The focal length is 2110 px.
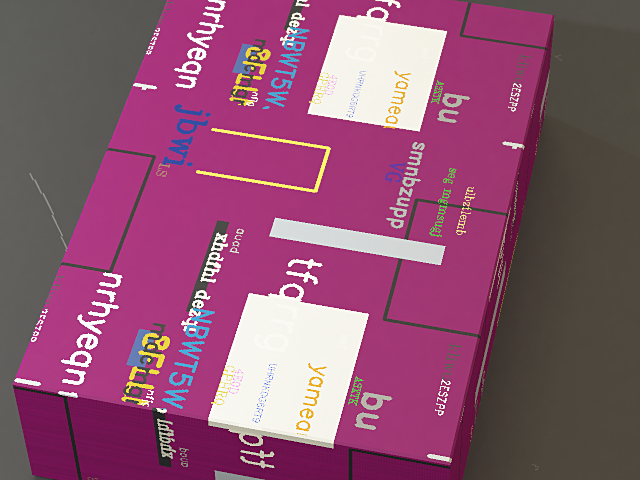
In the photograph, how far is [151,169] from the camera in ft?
2.645

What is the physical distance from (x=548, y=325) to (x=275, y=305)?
0.125m

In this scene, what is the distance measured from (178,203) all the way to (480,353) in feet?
0.419

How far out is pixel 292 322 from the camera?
0.758 m

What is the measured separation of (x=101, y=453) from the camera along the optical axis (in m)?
0.764

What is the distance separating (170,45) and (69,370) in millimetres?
165

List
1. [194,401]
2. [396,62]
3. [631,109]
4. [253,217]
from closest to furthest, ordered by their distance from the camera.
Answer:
1. [194,401]
2. [253,217]
3. [396,62]
4. [631,109]

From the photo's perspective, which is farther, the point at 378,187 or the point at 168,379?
the point at 378,187

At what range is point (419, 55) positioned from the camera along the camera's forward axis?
2.767 feet

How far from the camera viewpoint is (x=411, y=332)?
2.473ft

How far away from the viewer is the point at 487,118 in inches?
32.30

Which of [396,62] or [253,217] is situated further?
[396,62]

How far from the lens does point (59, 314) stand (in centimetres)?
76.2

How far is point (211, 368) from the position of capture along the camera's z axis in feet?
2.444

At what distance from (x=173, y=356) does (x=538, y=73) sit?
0.196 metres

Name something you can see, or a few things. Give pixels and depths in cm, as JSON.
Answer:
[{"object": "box", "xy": [293, 246], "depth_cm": 78.0}]

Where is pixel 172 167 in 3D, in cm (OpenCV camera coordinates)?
(-5.6, -2.8, 80.7)

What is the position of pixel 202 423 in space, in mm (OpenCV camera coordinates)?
(-41, 64, 734)
